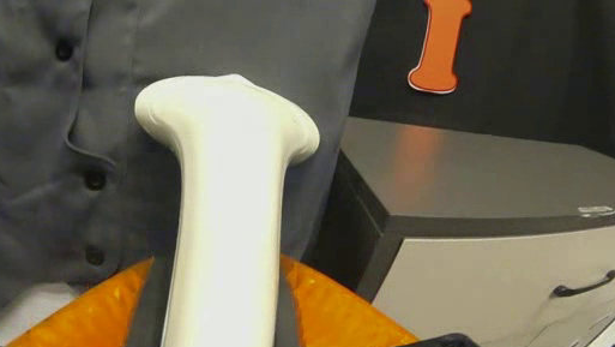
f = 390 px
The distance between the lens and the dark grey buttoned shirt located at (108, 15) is 0.219 m.
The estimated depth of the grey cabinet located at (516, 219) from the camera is 0.318 m.
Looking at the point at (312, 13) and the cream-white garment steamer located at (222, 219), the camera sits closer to the cream-white garment steamer located at (222, 219).
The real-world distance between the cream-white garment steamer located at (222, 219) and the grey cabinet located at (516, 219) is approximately 0.289 m.
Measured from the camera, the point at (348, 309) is 0.117 m away.
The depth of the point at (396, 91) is 1.091 m.
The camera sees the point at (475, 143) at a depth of 0.555 m.
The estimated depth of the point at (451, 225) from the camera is 0.298 m.
